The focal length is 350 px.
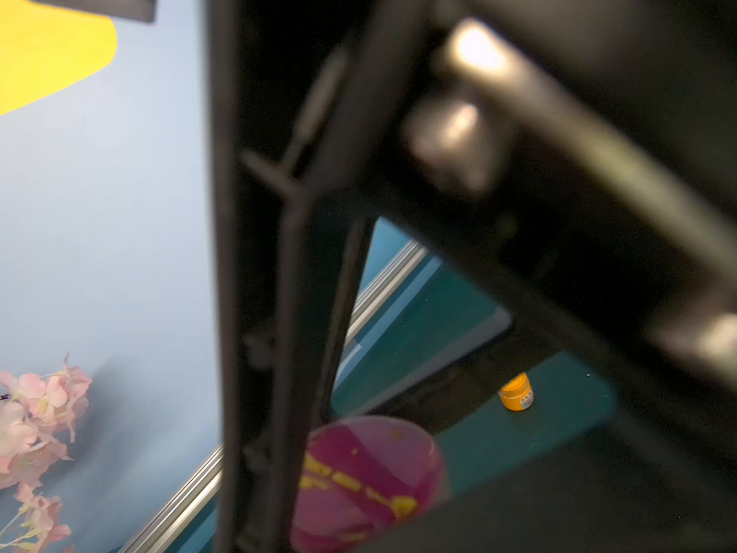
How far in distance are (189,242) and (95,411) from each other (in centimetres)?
20.8

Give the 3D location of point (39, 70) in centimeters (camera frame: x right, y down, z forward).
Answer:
(-31.7, -18.5, 34.5)

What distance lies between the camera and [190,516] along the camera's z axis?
401mm

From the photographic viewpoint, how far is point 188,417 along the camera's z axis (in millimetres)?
443

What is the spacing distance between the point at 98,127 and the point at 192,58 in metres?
0.130

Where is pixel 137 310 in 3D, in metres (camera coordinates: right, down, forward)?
(-0.272, 0.039, 0.402)

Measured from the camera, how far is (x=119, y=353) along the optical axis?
393 mm

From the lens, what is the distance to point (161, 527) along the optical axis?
0.386 m

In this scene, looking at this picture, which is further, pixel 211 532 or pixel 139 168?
pixel 139 168

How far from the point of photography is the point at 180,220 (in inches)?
16.81

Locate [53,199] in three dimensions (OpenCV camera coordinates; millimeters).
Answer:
(-321, -72, 354)

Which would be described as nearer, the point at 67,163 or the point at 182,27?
the point at 67,163

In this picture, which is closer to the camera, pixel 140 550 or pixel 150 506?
pixel 140 550

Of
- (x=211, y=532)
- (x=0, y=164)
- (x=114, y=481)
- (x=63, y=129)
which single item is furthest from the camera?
(x=114, y=481)

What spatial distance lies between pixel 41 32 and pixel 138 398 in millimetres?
362

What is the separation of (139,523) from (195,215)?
0.366m

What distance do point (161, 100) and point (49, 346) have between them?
0.911 ft

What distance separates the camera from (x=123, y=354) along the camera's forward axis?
0.396 meters

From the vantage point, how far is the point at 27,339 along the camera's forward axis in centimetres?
34.5

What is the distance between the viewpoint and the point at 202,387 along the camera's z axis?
45.2 cm

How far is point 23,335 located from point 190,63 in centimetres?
33.0

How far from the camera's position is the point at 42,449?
238 millimetres

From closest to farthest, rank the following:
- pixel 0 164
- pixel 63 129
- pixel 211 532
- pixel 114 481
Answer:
pixel 211 532 → pixel 0 164 → pixel 63 129 → pixel 114 481
